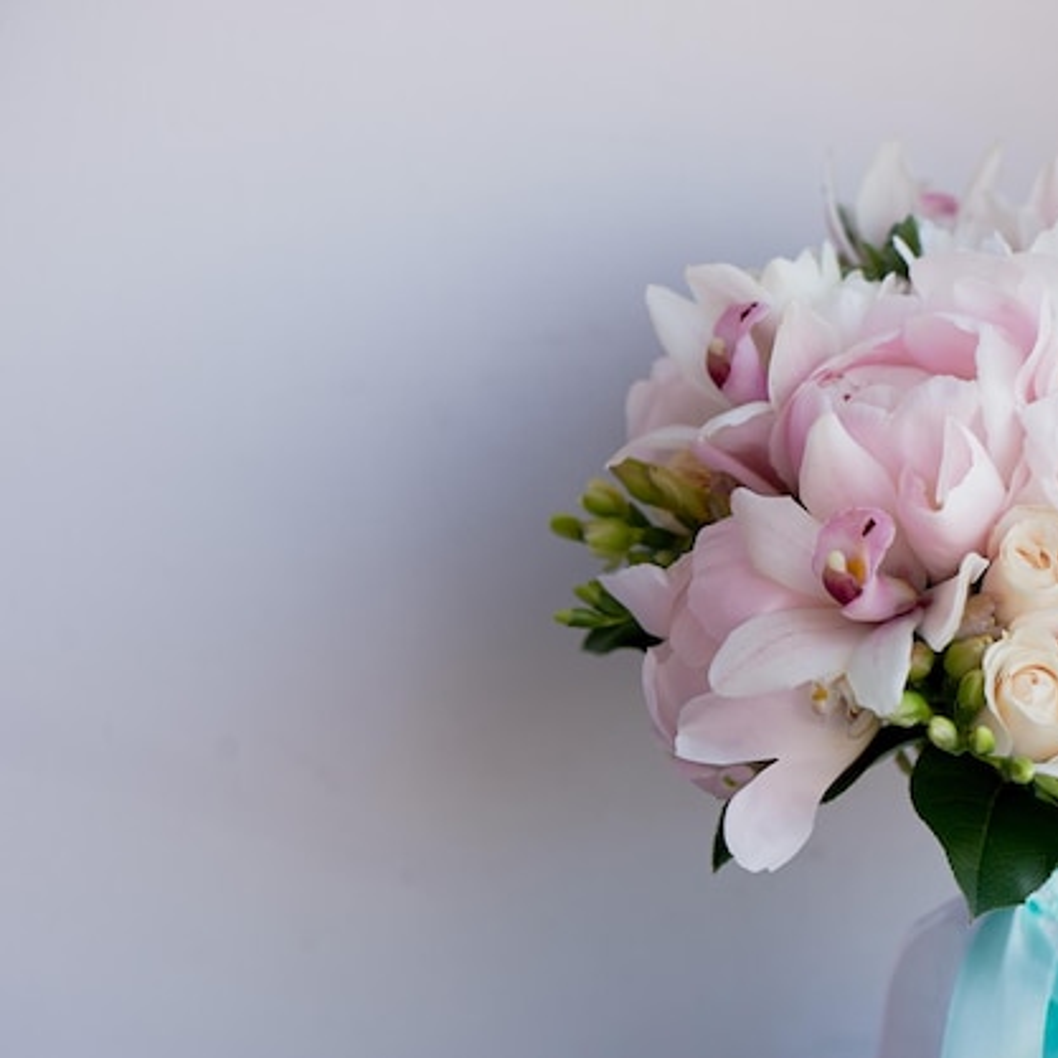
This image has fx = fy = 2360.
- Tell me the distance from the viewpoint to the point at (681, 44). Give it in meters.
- 0.882 meters
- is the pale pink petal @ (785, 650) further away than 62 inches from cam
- No
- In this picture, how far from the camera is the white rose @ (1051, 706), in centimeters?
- 63.2 centimeters
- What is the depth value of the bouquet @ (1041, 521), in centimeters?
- 63.9 centimeters
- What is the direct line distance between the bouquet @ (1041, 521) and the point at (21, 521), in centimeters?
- 38.6 centimeters
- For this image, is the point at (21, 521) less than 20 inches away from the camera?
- No
